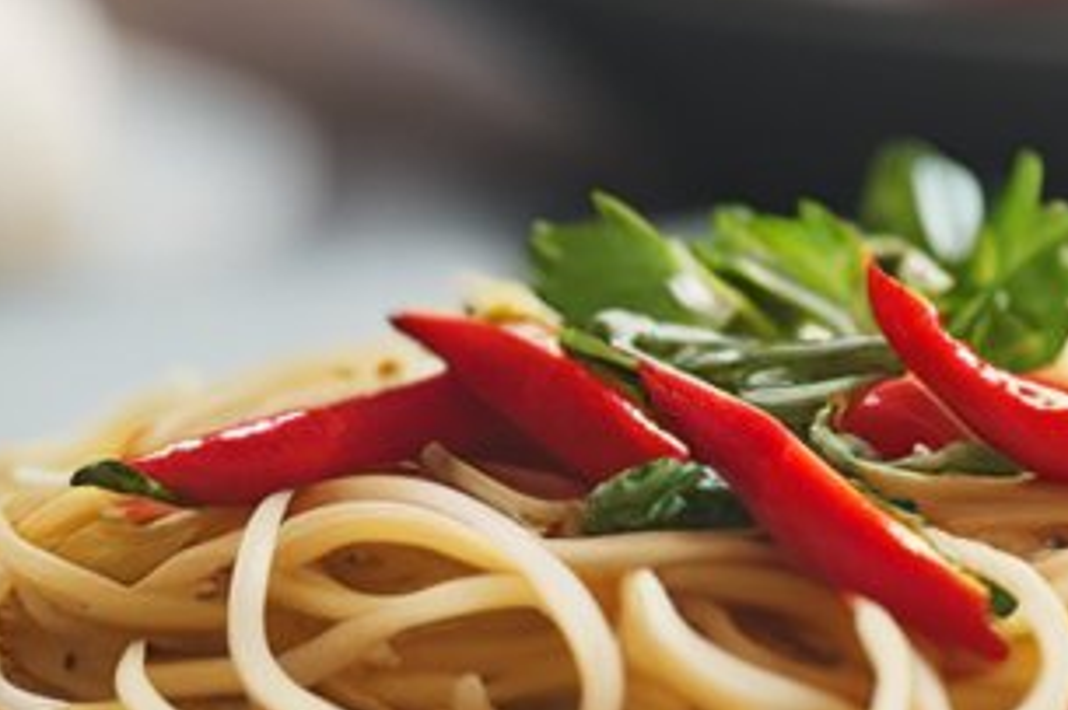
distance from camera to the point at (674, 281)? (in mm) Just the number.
731

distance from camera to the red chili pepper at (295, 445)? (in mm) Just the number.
719

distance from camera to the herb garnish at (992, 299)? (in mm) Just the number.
727

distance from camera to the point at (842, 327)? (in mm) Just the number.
731

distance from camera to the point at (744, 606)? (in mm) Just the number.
717

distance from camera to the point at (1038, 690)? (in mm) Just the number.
704

